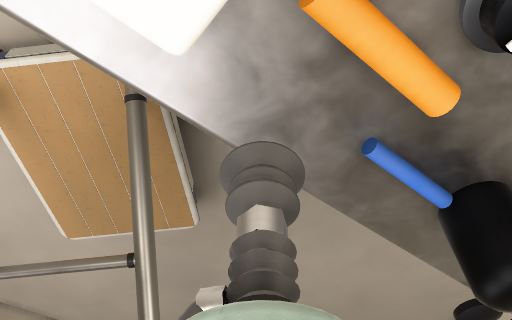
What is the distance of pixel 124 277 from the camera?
200.8cm

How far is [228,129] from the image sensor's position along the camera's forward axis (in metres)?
0.42

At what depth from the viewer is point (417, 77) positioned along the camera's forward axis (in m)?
0.35

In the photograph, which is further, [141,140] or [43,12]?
[141,140]

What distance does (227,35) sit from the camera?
357 millimetres

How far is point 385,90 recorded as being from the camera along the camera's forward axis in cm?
39.9

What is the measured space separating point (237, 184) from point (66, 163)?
4.523 ft

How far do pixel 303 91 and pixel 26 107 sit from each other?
1.08 meters

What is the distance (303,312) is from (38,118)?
1345 millimetres

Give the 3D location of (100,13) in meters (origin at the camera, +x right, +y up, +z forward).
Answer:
(-0.124, 0.116, 0.340)

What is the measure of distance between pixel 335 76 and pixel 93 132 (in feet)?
3.47

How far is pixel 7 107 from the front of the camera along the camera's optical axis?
121.5cm

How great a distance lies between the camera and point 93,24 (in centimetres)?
34.6

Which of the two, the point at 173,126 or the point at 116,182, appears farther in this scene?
the point at 116,182

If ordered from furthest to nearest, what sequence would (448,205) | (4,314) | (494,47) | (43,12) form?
(4,314)
(448,205)
(494,47)
(43,12)

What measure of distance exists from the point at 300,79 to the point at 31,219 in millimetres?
1666

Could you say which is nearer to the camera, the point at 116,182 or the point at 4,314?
the point at 116,182

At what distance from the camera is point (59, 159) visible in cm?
134.6

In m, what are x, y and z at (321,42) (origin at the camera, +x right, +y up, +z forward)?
(0.056, 0.100, 0.365)

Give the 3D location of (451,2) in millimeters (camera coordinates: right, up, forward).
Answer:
(158, 128, 347)

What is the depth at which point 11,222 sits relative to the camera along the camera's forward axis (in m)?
1.73

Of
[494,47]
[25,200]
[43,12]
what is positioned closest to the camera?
[43,12]

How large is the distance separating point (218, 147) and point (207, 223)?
411mm
